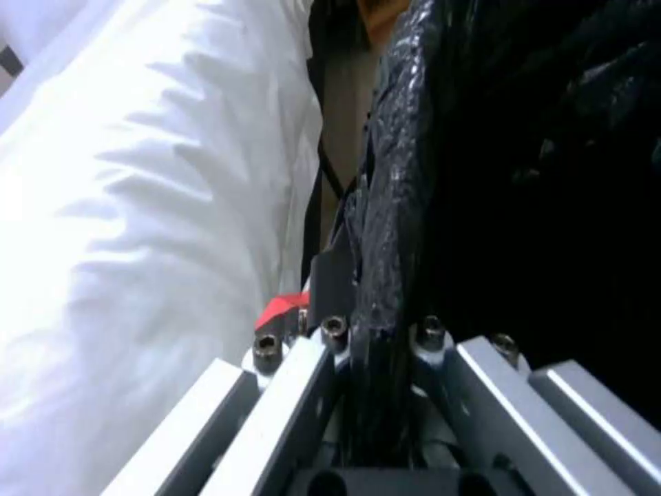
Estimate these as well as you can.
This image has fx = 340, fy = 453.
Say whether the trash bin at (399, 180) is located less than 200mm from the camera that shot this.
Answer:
yes
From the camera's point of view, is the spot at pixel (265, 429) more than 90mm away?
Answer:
no
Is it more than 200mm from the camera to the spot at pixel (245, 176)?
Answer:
yes
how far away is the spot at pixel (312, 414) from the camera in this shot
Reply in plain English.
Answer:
The camera is 79mm from the spot at pixel (312, 414).
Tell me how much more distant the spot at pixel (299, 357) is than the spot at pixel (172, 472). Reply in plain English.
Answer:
Just about 23mm.
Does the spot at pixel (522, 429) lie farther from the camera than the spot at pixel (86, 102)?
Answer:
no
